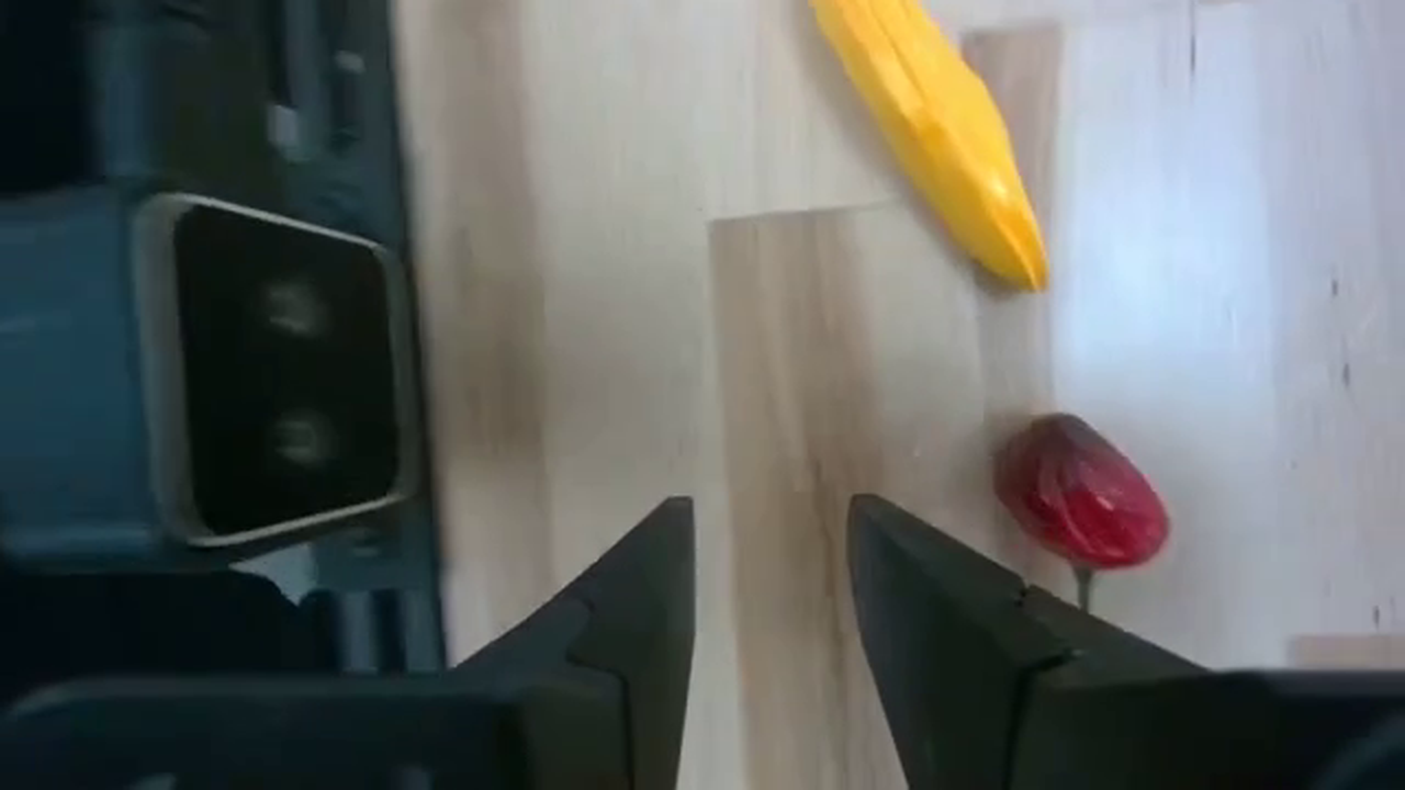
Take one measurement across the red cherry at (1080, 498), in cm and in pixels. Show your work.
Physical size ~ 2.5 cm
Edges: (1025, 426), (1133, 567)
Apparent size = sqrt((1133 - 1025)**2 + (567 - 426)**2) = 178 px
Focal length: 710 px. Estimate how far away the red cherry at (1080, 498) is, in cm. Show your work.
Depth = focal length * physical size / apparent size = 710 * 2.5 / 178 = 10.0 cm
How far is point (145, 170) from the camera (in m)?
0.084
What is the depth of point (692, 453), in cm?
12.2
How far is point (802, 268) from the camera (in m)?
0.118
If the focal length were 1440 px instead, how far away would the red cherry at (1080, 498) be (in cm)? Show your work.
Depth = focal length * physical size / apparent size = 1440 * 2.5 / 178 = 20.2 cm
